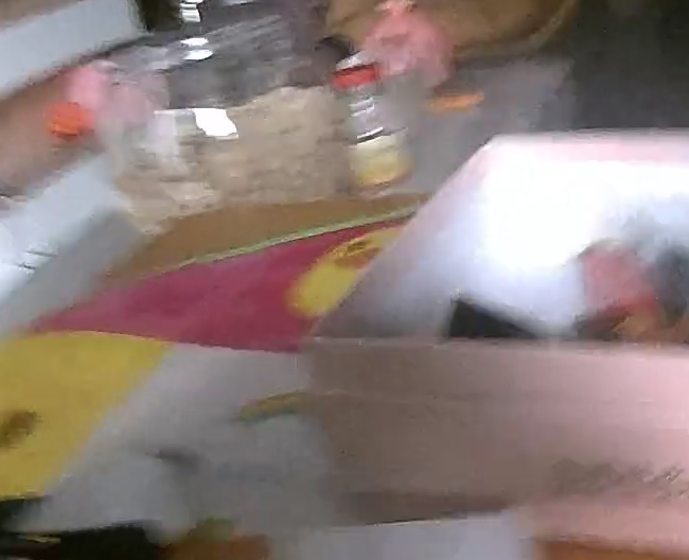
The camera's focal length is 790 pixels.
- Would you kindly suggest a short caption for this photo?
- Blurry view of a cluttered tabletop
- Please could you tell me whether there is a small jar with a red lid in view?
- Yes, near the top centre.
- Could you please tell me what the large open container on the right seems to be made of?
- Probably cardboard
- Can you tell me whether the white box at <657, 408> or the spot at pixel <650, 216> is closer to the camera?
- the white box at <657, 408>
